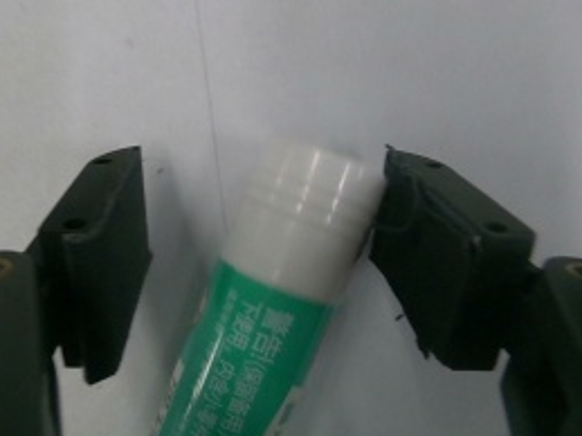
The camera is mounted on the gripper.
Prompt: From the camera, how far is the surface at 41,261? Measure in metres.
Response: 0.068 metres.

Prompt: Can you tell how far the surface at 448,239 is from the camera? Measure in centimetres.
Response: 7.7 centimetres.

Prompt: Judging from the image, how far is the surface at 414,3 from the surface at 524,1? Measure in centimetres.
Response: 2.4 centimetres.

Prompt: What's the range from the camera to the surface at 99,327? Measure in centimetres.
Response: 7.1 centimetres.

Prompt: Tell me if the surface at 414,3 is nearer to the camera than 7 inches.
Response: Yes.

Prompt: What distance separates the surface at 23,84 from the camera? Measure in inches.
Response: 4.1 inches.

